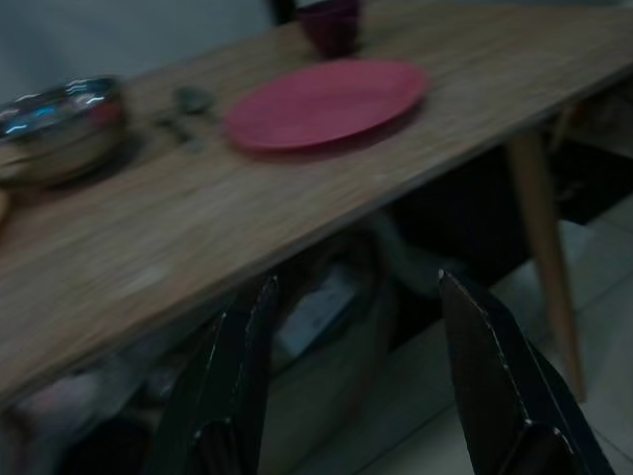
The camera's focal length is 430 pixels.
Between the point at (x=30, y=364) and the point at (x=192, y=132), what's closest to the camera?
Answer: The point at (x=30, y=364).
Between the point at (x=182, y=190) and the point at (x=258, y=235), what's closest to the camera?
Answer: The point at (x=258, y=235).
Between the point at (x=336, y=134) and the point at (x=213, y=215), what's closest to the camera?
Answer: The point at (x=213, y=215).
